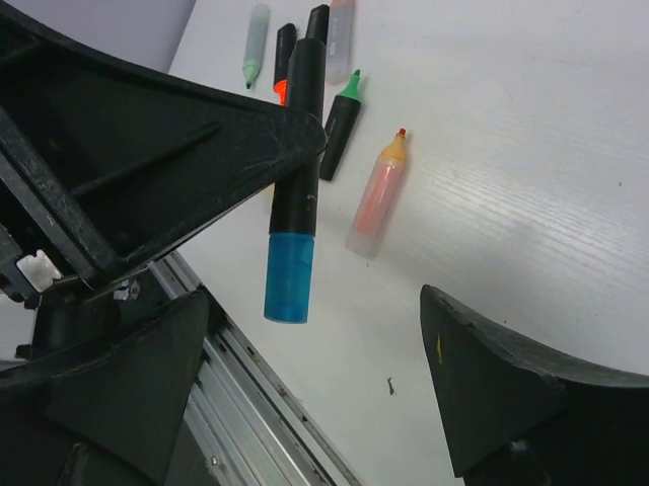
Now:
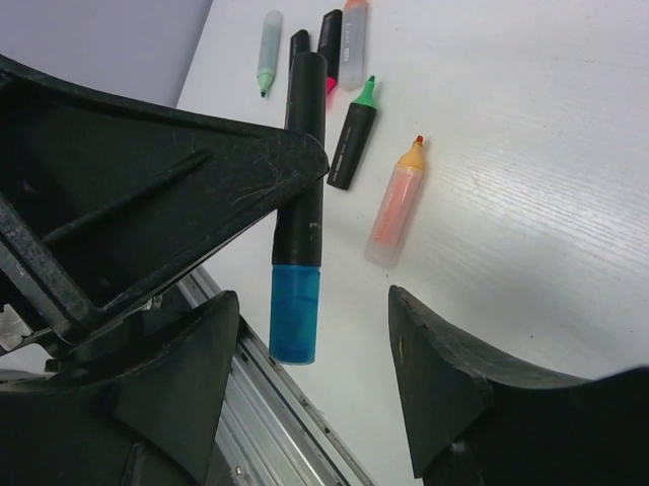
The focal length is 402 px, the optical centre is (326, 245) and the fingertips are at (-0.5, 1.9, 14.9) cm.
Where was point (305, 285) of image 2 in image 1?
[301, 252]
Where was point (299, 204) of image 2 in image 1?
[298, 177]
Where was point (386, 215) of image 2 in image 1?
[368, 204]
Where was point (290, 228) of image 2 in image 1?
[289, 199]
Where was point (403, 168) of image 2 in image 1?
[385, 159]
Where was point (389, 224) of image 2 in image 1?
[371, 213]
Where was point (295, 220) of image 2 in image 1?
[294, 192]
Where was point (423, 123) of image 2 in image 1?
[405, 116]
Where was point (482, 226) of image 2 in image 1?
[460, 216]
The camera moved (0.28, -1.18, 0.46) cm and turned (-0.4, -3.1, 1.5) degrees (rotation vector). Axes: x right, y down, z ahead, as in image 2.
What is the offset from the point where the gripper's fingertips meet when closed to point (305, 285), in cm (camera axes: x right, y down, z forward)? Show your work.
Same point in image 1: (301, 252)
Lens distortion: small
Corrected for the turn = (301, 252) rotated by (0.4, 3.1, -1.5) degrees = (323, 250)
Disparity in y = 250 − 285 = -35 px
Pixels from centre = 250 − 245 = 5 px
Depth = (focal length × move down − pixels from centre × move ahead) ÷ disparity = (402 × (-1.18) − 5 × 0.46) ÷ (-35) = (-474.36 − 2.3) ÷ (-35) = -476.66 ÷ (-35) = 13.6 cm
Right of the camera = (x − centre x) × depth ÷ focal length = (305 − 326) × 13.6 ÷ 402 = -0.7 cm
Down from the camera = (y − centre y) × depth ÷ focal length = (285 − 245) × 13.6 ÷ 402 = 1.4 cm
Offset = (right, down, depth) − fingertips = (-0.7, 1.4, 13.6) − (-0.5, 1.9, 14.9) = (-0.2, -0.5, -1.3) cm
If I closed now, would that point be between the fingertips? maybe
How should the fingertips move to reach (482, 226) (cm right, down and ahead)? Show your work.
Same point in image 1: (460, 216)
Lens distortion: small
Corrected for the turn = (460, 216) rotated by (0.4, 3.1, -1.5) degrees = (484, 209)
Disparity in y = 209 − 226 = -17 px
Pixels from centre = 209 − 245 = -36 px
Depth = (focal length × move down − pixels from centre × move ahead) ÷ disparity = (402 × (-1.18) − (-36) × 0.46) ÷ (-17) = (-474.36 − (-16.56)) ÷ (-17) = -457.8 ÷ (-17) = 26.9 cm
Right of the camera = (x − centre x) × depth ÷ focal length = (482 − 326) × 26.9 ÷ 402 = 10.4 cm
Down from the camera = (y − centre y) × depth ÷ focal length = (226 − 245) × 26.9 ÷ 402 = -1.3 cm
Offset = (right, down, depth) − fingertips = (10.4, -1.3, 26.9) − (-0.5, 1.9, 14.9) = (10.9, -3.2, 12.0) cm
If I closed now, would that point be between the fingertips? no
